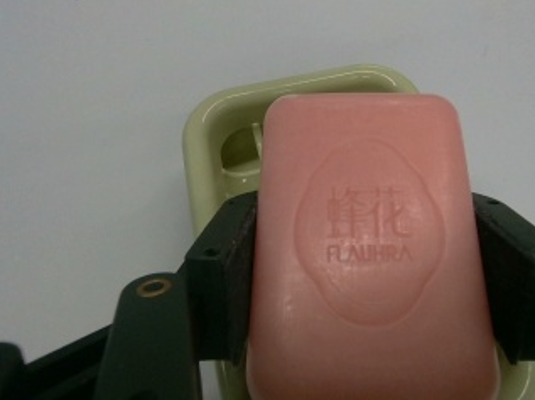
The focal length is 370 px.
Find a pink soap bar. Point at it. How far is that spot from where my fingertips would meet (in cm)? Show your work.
Where the fingertips would meet: at (352, 222), depth ≈ 11.4 cm
Pink soap bar: at (372, 329), depth ≈ 6.5 cm
Forward = object depth − fingertip depth = 6.5 − 11.4 = -4.9 cm
Right of the fingertips ≈ 0.0 cm
Down from the fingertips ≈ 1.6 cm
Distance = √(forward² + right² + down²) = √((-4.9)² + 0.0² + 1.6²) = 5.2 cm
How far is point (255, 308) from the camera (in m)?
0.07
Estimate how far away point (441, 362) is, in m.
0.07
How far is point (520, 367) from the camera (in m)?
0.09
